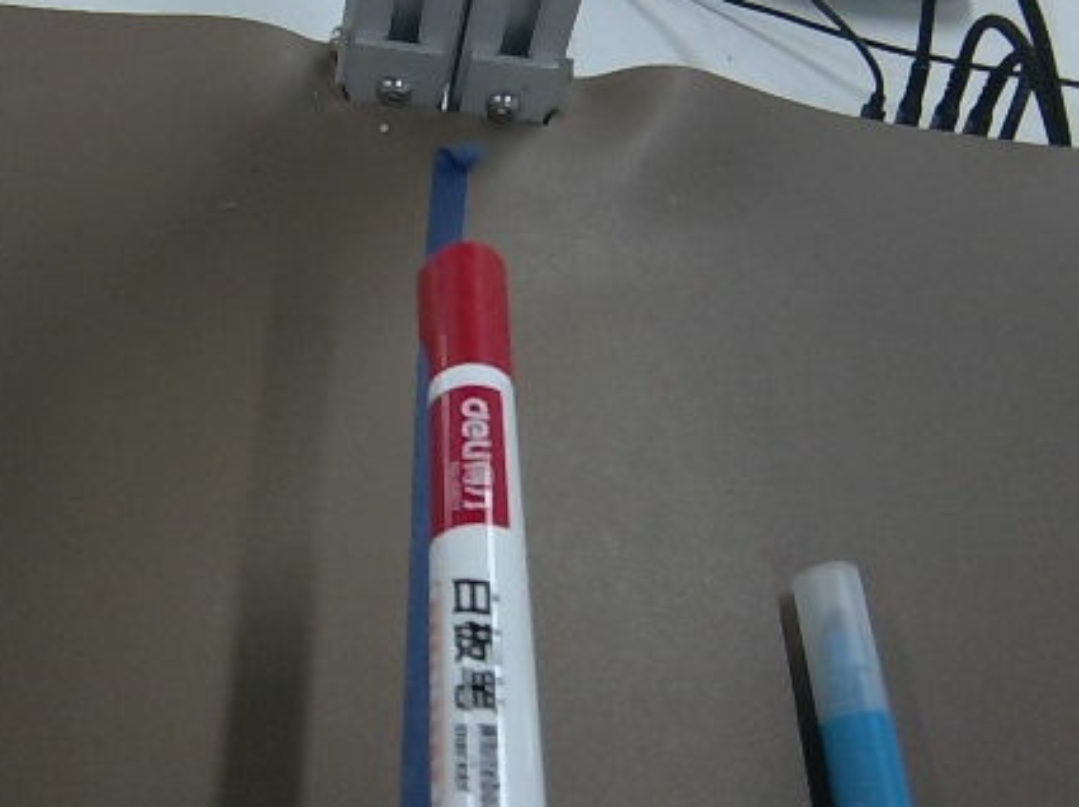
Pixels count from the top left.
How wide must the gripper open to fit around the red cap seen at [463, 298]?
1.6 cm
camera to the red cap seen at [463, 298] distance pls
21.1 cm
